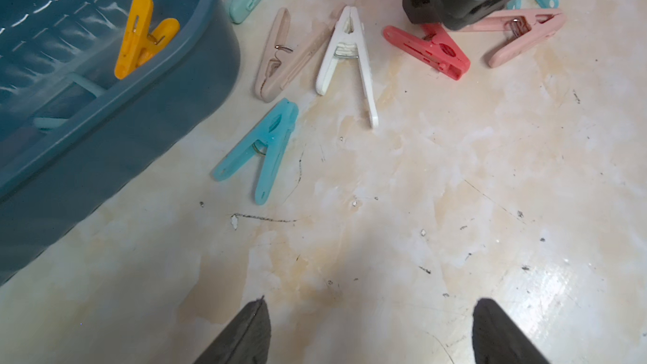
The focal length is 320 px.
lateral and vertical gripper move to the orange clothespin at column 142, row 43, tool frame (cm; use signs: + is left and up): [+13.1, +5.2]
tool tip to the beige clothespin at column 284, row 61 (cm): 15.5
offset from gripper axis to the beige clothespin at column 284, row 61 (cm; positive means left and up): [+5.0, +4.0]
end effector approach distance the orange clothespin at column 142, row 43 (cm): 13.2
